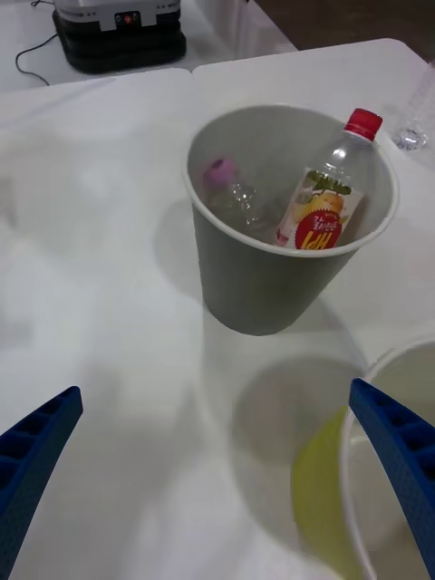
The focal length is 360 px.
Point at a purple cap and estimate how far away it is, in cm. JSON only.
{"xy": [221, 172], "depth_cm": 38.3}
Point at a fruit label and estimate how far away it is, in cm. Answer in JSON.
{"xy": [319, 210], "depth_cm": 35.8}
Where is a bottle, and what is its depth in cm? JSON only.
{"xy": [326, 196], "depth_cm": 35.3}
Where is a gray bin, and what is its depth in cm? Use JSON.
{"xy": [245, 285], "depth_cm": 36.3}
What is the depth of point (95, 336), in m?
0.477
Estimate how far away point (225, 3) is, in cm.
213.1
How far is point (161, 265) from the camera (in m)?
0.541
